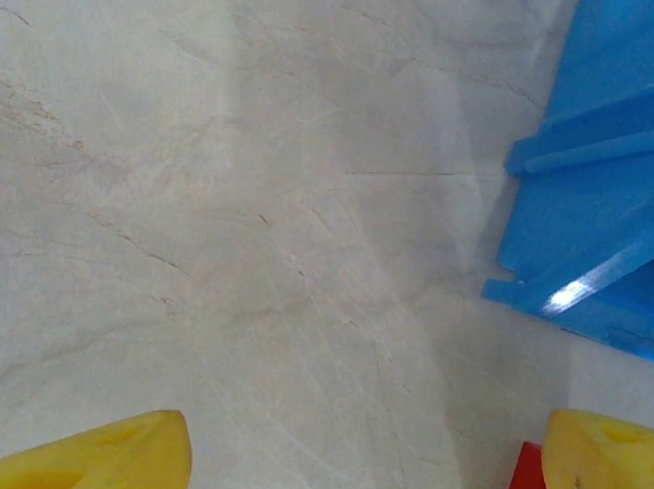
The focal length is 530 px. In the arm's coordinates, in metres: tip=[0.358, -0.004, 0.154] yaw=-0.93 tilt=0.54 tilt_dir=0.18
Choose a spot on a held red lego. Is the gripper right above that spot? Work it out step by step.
Held red lego: at (531, 474)
Going straight down, the gripper lands at: (282, 331)
Gap right in the image ~ 0.109 m
Gap up in the image ~ -0.068 m
Image right, in the arm's axes = (cos(yaw), sin(yaw)) = (cos(-0.93), sin(-0.93)) = (0.598, -0.802)
Image up, in the arm's axes = (-sin(yaw), cos(yaw)) = (0.802, 0.598)
Move = gap right * image right + gap up * image up = 0.109 * (0.598, -0.802) + (-0.068) * (0.802, 0.598) = (0.011, -0.128) m
Target = tip + move = (0.358, -0.004) + (0.011, -0.128) = (0.369, -0.132) m
Distance to move = sqrt(0.011**2 + (-0.128)**2) = 0.128 m
Lined up (within 0.02 m)? 0.128 >= 0.02, so no
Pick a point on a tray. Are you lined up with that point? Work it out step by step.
Tray: at (635, 171)
Going straight down, the gripper lands at: (282, 331)
Gap right in the image ~ 0.097 m
Gap up in the image ~ 0.057 m
Image right, in the arm's axes = (cos(yaw), sin(yaw)) = (cos(-0.93), sin(-0.93)) = (0.598, -0.802)
Image up, in the arm's axes = (-sin(yaw), cos(yaw)) = (0.802, 0.598)
Move = gap right * image right + gap up * image up = 0.097 * (0.598, -0.802) + 0.057 * (0.802, 0.598) = (0.104, -0.044) m
Target = tip + move = (0.358, -0.004) + (0.104, -0.044) = (0.462, -0.048) m
Distance to move = sqrt(0.104**2 + (-0.044)**2) = 0.113 m
Lined up (within 0.02 m)? 0.113 >= 0.02, so no
